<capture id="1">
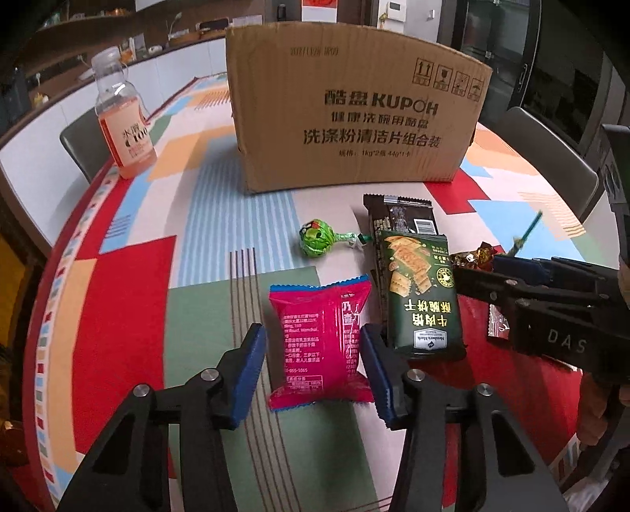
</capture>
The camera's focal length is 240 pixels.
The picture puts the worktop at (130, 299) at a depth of 14.8 cm.
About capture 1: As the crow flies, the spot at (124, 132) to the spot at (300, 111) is 23.9 cm.
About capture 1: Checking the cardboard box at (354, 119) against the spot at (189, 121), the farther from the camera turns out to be the spot at (189, 121).
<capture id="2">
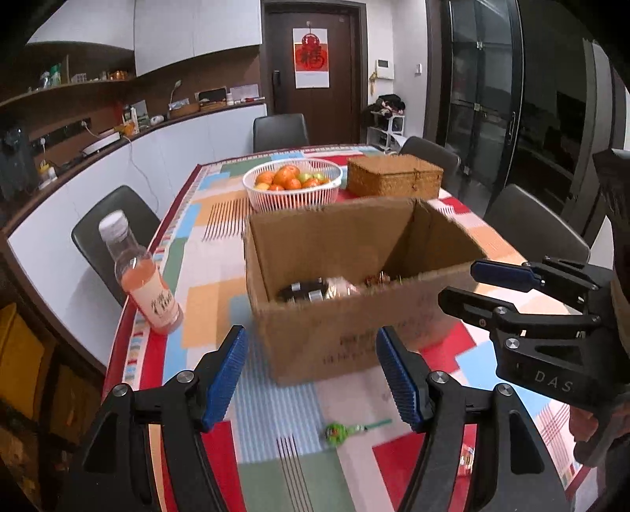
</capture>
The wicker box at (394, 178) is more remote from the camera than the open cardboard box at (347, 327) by 33.7 cm.
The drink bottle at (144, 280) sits 26.1 cm from the camera.
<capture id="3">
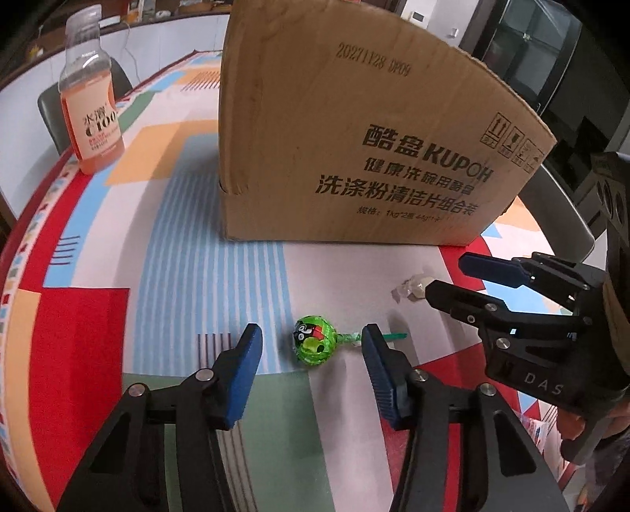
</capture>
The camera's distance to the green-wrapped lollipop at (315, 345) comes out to 11.4 cm.
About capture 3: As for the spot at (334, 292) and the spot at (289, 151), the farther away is the spot at (334, 292).
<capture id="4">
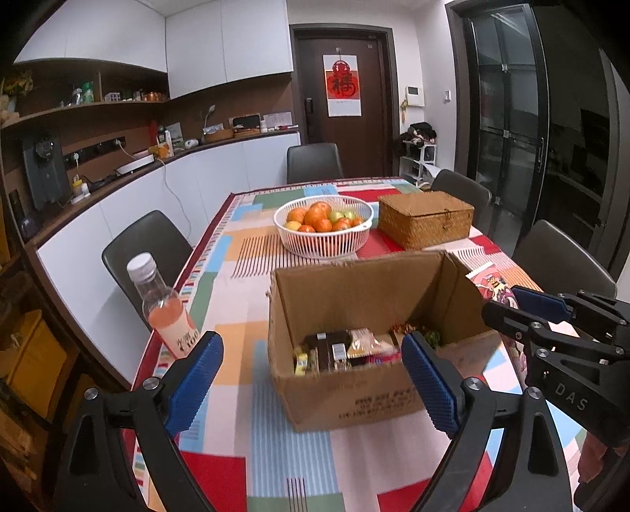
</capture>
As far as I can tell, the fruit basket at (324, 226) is 54.3 cm from the camera.
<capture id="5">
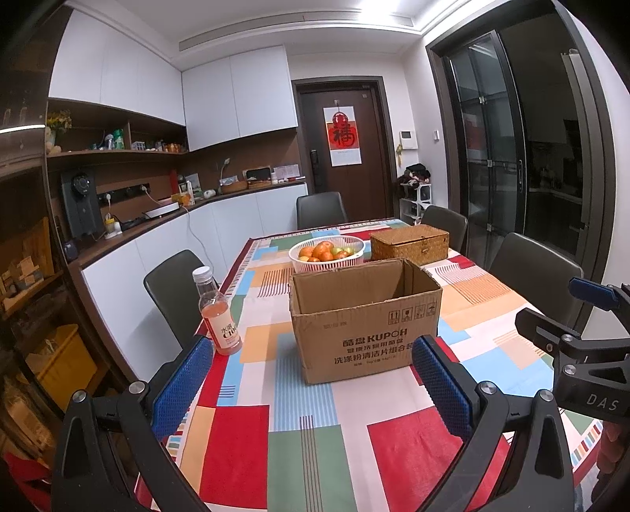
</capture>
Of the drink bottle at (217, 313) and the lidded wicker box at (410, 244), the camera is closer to the drink bottle.
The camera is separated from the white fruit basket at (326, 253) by 73.5 cm.
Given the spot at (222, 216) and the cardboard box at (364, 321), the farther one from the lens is the spot at (222, 216).
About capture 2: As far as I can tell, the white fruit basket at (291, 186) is 52.7 cm from the camera.
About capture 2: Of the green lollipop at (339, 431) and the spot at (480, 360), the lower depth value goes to the green lollipop at (339, 431).
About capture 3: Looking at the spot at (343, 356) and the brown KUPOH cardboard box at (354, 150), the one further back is the spot at (343, 356).
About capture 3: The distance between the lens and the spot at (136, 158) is 19.0 cm.
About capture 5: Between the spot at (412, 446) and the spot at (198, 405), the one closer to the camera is the spot at (412, 446).
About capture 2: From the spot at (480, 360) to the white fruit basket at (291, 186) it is 50.2 cm.
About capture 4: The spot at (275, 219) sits 59.7 cm from the camera.
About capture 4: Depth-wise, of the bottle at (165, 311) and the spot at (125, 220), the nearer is the bottle at (165, 311).
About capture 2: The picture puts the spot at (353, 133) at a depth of 223.5 cm.
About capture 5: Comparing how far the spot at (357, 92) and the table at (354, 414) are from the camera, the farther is the spot at (357, 92).
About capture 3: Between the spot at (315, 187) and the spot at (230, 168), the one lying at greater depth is the spot at (315, 187).
